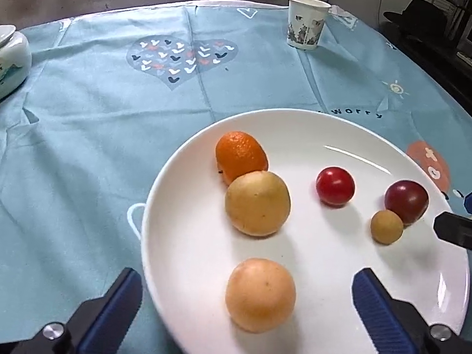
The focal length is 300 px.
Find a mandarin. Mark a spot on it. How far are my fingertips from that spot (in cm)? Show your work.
Where the fingertips would meet: pixel (245, 267), depth ≈ 13.1 cm
Mandarin: pixel (240, 156), depth ≈ 21.6 cm
Ahead = object depth - fingertip depth = 21.6 - 13.1 = 8.5 cm
Right of the fingertips ≈ -0.4 cm
Down from the fingertips ≈ -5.8 cm
Distance = √(ahead² + right² + down²) = √(8.5² + (-0.4)² + (-5.8)²) = 10.3 cm
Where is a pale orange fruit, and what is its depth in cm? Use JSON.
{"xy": [260, 295], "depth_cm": 16.2}
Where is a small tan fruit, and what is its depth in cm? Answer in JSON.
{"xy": [386, 227], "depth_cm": 21.6}
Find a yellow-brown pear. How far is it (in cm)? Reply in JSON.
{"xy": [257, 204], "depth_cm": 19.4}
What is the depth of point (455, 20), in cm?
102.5
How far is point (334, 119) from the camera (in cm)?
28.0
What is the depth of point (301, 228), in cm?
23.0
